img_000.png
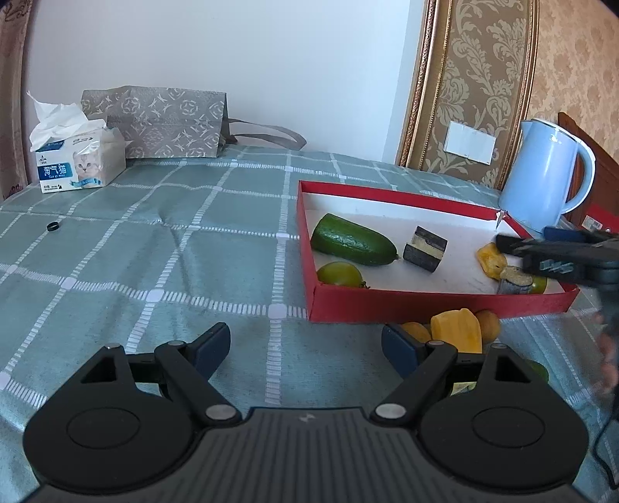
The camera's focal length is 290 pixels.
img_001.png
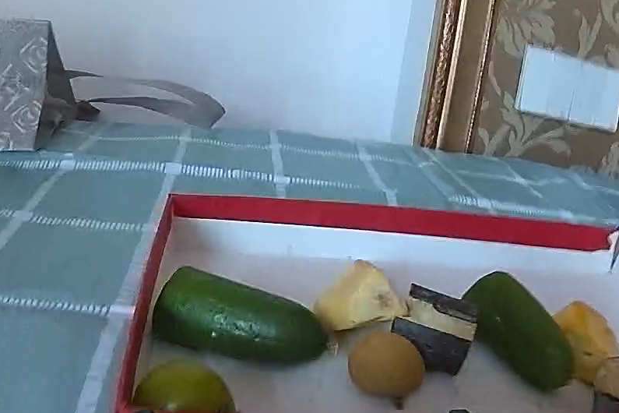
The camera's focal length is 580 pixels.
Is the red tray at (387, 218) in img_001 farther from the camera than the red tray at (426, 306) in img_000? Yes
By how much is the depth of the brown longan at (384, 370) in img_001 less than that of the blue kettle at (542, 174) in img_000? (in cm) 19.9 cm
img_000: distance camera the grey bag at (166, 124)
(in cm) 41.3 cm
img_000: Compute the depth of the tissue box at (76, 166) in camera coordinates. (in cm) 29.8 cm
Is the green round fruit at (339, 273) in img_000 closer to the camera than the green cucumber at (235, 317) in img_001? Yes
